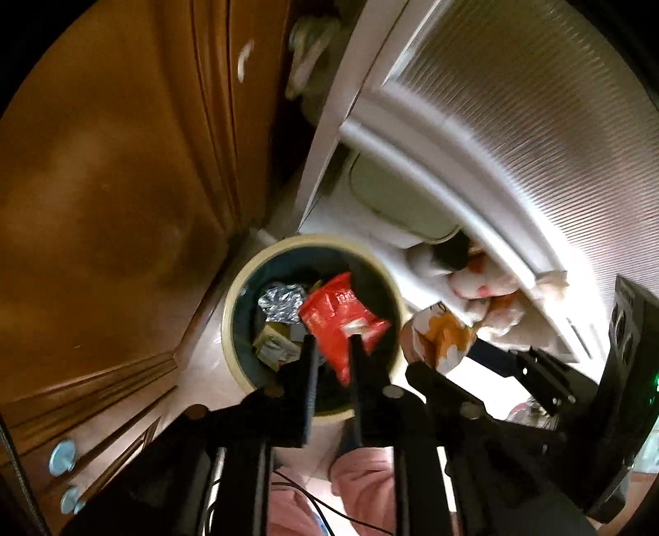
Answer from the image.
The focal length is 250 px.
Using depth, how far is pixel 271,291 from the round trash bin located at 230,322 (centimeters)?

About 13 centimeters.

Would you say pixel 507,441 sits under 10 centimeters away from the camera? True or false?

true

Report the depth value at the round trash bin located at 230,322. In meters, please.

0.27 meters.

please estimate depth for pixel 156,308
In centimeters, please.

I'd say 21 centimeters.

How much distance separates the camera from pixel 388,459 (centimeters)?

Roughly 37 centimeters.

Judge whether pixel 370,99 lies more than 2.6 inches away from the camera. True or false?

true

